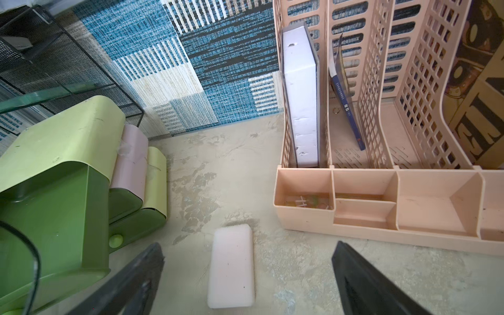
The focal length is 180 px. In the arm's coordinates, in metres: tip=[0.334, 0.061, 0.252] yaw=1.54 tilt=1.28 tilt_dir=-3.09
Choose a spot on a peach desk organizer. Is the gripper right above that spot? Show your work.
Peach desk organizer: pixel (408, 206)
Spot straight below the gripper: below the picture
Gap right in the picture ≈ 0.196 m
Gap up in the picture ≈ 0.110 m
Picture right, in the arm's axes = (cos(yaw), sin(yaw)) = (cos(1.54), sin(1.54)) = (0.031, 1.000)
Picture up, in the arm's axes = (-sin(yaw), cos(yaw)) = (-1.000, 0.031)
Move = gap right × picture right + gap up × picture up = 0.196 × (0.031, 1.000) + 0.110 × (-1.000, 0.031) = (-0.104, 0.199) m
Target = tip + move = (0.334, 0.061) + (-0.104, 0.199) = (0.230, 0.260) m
Length of the move = √((-0.104)² + 0.199²) = 0.225 m
Lined up (within 0.02 m)? 0.225 ≥ 0.02, so no
